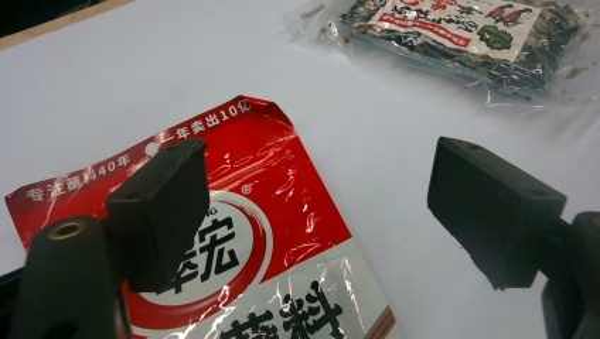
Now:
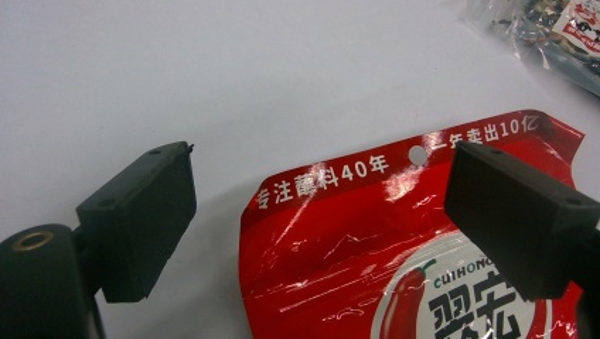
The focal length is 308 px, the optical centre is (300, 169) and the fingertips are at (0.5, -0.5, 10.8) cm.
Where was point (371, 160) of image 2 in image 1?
[119, 159]
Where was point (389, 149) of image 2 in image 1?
[132, 149]
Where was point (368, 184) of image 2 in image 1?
[116, 174]
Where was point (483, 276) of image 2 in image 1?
[208, 223]
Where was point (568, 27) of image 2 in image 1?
[383, 16]
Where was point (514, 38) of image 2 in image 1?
[335, 40]
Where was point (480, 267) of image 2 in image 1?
[205, 217]
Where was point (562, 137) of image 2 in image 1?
[269, 109]
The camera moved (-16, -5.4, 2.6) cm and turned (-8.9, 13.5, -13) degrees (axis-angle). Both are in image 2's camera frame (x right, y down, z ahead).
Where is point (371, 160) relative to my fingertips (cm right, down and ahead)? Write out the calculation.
Same point in image 1: (119, 159)
Lens distortion: small
With the camera's turn undone = (119, 159) rotated by (8.9, -13.5, 13) degrees = (11, 44)
Shift in x = 11 - 371 = -360 px
Pixels from centre = 11 - 300 = -289 px
Depth = (focal length * move right - pixels from centre * move ahead) / shift = (308 * (-16) - (-289) * 2.6) / (-360) = (-4928 - (-751.4)) / (-360) = -4176.6 / (-360) = 11.6 cm
Right of the camera = (x - centre x) * depth / focal length = (371 - 300) * 11.6 / 308 = 2.7 cm
Down from the camera = (y - centre y) * depth / focal length = (160 - 169) * 11.6 / 308 = -0.3 cm
From the fingertips = (right, down, depth) - fingertips = (2.7, -0.3, 11.6) - (0.5, -0.5, 10.8) = (2.2, 0.2, 0.8) cm
Between the fingers? maybe
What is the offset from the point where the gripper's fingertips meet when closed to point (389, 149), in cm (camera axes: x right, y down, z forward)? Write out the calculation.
Same point in image 1: (132, 149)
Lens distortion: small
With the camera's turn undone = (132, 149) rotated by (8.9, -13.5, 13) degrees = (31, 36)
Shift in x = 31 - 389 = -358 px
Pixels from centre = 31 - 300 = -269 px
Depth = (focal length * move right - pixels from centre * move ahead) / shift = (308 * (-16) - (-269) * 2.6) / (-358) = (-4928 - (-699.4)) / (-358) = -4228.6 / (-358) = 11.8 cm
Right of the camera = (x - centre x) * depth / focal length = (389 - 300) * 11.8 / 308 = 3.4 cm
Down from the camera = (y - centre y) * depth / focal length = (149 - 169) * 11.8 / 308 = -0.8 cm
From the fingertips = (right, down, depth) - fingertips = (3.4, -0.8, 11.8) - (0.5, -0.5, 10.8) = (2.9, -0.3, 1.0) cm
Between the fingers? maybe
